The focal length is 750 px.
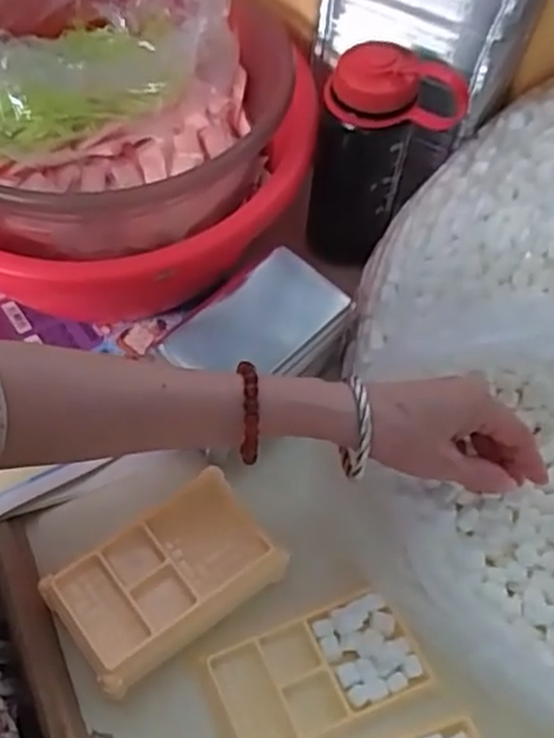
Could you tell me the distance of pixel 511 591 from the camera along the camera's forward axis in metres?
0.493

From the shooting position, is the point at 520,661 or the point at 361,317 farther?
the point at 361,317

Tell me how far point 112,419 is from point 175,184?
170mm

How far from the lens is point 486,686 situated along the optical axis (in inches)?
17.75

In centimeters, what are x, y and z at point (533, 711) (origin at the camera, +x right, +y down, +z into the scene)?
(14.5, 19.7, 44.1)

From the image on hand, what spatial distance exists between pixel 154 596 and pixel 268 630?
0.257 feet

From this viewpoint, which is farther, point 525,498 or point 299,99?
point 299,99

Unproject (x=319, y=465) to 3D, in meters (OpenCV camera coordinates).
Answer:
(0.029, 0.072, 0.557)

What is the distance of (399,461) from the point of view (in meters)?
0.444

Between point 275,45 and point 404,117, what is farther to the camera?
point 275,45

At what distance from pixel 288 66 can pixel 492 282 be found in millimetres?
249

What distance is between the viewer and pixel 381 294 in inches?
21.30

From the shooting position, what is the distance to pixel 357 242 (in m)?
0.633

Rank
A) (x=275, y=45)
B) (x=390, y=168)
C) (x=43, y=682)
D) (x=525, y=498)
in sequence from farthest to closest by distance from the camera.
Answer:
(x=275, y=45), (x=390, y=168), (x=525, y=498), (x=43, y=682)

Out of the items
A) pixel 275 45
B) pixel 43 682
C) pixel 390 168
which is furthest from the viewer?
pixel 275 45

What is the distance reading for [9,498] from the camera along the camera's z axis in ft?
1.639

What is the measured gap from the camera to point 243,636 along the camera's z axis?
477mm

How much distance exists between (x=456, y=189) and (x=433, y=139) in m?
0.085

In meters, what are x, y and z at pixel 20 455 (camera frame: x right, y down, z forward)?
(-0.150, 0.050, 0.419)

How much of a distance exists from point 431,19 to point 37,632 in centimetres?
50.2

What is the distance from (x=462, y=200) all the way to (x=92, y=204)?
258 mm

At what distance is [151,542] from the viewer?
462 millimetres

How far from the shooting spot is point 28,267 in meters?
0.483
